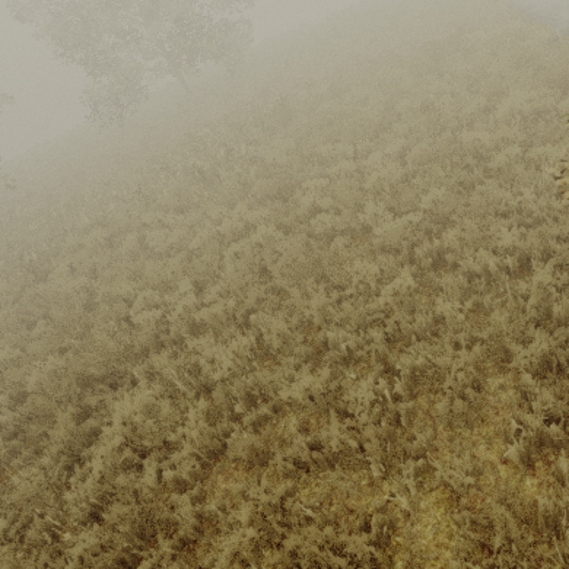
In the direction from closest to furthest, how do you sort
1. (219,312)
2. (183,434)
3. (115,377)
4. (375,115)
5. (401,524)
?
(401,524), (183,434), (219,312), (115,377), (375,115)

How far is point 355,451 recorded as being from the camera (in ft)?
15.6

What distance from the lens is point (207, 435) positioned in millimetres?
5600

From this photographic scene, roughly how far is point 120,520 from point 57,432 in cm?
165

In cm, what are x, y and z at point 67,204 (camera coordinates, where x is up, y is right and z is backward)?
(272, -718, -1556)

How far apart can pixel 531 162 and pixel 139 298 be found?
22.5 ft

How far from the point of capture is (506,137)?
7.67 m

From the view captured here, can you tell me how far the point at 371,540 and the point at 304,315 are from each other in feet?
9.87

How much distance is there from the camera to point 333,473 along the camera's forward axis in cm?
473

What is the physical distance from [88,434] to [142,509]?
1598 millimetres

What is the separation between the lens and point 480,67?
34.3ft

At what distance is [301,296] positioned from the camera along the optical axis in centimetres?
701

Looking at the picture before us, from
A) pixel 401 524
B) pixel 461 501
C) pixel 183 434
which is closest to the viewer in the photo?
pixel 461 501

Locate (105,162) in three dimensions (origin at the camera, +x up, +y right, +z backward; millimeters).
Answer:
(5317, -7664, -19803)

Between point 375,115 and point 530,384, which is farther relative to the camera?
point 375,115

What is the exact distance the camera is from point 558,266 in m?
5.26

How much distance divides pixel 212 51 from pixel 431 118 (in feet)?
49.8

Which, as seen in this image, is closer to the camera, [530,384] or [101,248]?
[530,384]

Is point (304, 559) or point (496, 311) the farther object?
point (496, 311)

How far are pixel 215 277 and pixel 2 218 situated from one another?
14113 millimetres

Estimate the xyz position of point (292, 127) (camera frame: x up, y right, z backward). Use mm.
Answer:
(4582, 237, -13021)

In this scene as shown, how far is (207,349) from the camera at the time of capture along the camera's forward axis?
6.58 m

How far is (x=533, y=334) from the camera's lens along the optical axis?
4651 mm
